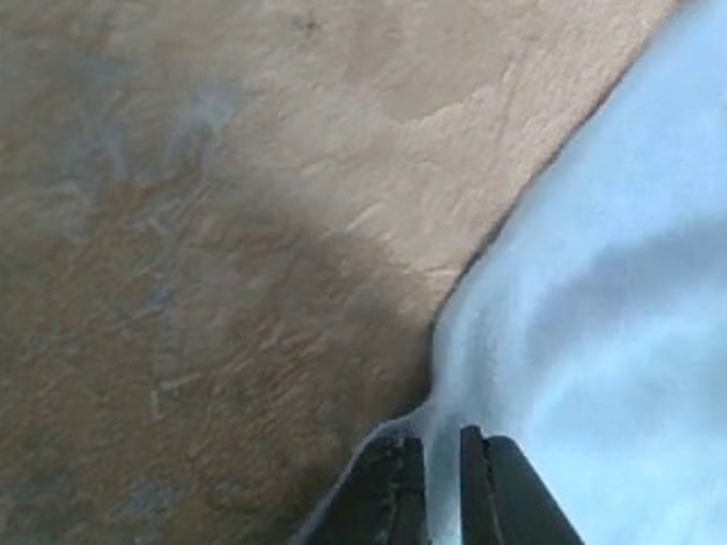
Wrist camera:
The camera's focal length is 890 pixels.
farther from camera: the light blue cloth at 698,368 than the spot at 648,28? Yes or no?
Yes
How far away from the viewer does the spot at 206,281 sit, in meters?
About 0.074 m
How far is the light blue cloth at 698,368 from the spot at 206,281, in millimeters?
About 106 mm
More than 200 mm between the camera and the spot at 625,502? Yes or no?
No
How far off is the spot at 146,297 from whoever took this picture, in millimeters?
About 71 mm
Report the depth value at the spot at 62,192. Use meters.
About 0.063 m
